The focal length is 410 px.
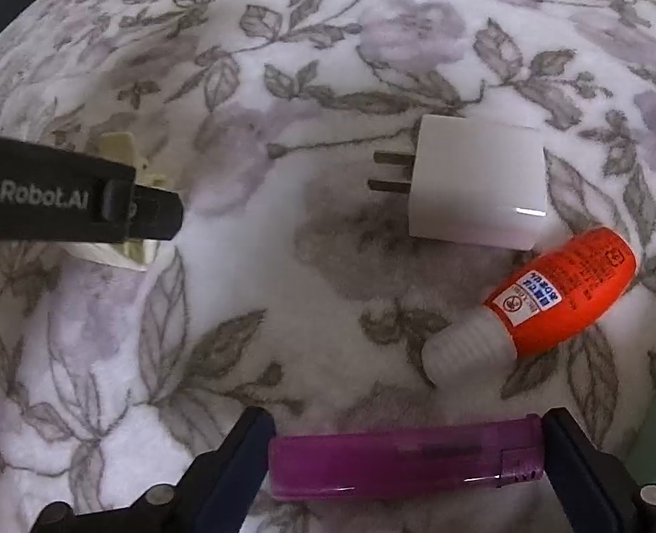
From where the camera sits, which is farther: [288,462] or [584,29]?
[584,29]

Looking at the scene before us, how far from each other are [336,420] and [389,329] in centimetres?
3.3

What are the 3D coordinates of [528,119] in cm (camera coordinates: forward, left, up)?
(15.3, -8.3, 6.6)

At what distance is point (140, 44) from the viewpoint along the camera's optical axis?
0.796 feet

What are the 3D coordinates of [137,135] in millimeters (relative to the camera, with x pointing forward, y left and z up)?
(193, 103, 70)

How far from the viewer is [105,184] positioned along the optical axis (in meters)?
0.084

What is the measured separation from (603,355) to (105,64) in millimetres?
340

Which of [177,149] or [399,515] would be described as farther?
[177,149]

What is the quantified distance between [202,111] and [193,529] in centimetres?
18.1

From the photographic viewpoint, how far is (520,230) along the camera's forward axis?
11.5cm

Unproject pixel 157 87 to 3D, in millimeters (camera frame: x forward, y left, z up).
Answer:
(209, 103, 105)

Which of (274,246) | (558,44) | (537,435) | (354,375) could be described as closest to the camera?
(537,435)

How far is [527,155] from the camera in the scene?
116 millimetres

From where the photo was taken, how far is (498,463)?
9.3cm

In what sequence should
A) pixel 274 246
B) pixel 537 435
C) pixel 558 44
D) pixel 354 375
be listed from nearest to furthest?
pixel 537 435
pixel 354 375
pixel 274 246
pixel 558 44

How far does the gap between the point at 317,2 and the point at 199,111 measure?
0.106 metres

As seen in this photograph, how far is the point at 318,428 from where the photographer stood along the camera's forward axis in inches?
4.67

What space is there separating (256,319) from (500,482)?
0.302 ft

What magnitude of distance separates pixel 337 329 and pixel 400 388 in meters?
0.028

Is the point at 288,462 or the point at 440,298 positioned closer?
the point at 288,462

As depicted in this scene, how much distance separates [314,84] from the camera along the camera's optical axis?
182mm

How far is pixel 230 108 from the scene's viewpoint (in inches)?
7.30

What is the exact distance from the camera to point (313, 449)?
4.03 inches
